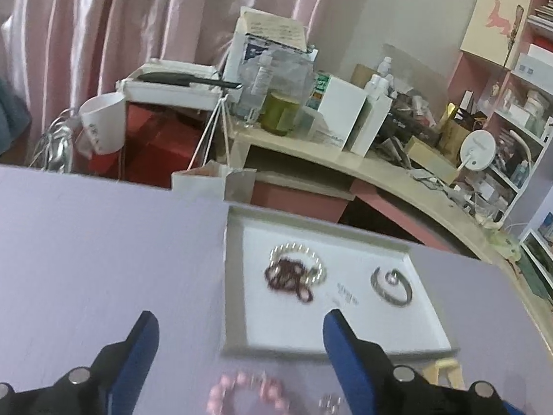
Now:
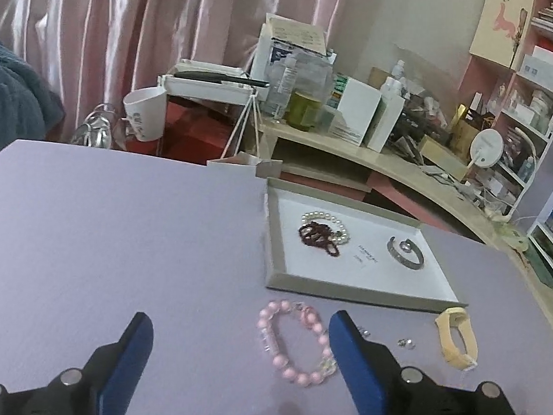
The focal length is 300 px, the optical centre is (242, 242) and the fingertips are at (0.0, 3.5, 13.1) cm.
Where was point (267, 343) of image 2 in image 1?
out of view
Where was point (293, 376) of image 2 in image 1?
out of view
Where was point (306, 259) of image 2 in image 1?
[272, 311]
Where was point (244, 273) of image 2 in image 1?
[200, 328]
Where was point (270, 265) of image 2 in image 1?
[223, 330]
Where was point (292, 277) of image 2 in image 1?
[253, 339]
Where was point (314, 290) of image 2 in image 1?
[280, 353]
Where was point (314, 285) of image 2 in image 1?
[279, 347]
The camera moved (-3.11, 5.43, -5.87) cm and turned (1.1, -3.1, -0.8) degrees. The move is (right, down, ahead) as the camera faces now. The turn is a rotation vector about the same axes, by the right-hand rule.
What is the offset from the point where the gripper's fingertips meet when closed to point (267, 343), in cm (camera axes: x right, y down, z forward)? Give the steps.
In image 1: out of view, so can't triangulate
Estimated depth ≈ 24.1 cm
Right of the camera ≈ 2.1 cm
Down from the camera ≈ 8.4 cm
From the fingertips = (right, down, depth) - fingertips = (2.1, 8.4, 24.1) - (0.0, 3.5, 13.1) = (2.1, 4.9, 11.0) cm
Between the fingers? no
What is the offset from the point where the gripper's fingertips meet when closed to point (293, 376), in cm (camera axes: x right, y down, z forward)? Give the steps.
In image 1: out of view, so can't triangulate
Estimated depth ≈ 22.5 cm
Right of the camera ≈ 4.2 cm
Down from the camera ≈ 10.9 cm
From the fingertips = (right, down, depth) - fingertips = (4.2, 10.9, 22.5) - (0.0, 3.5, 13.1) = (4.2, 7.4, 9.4) cm
Between the fingers? no
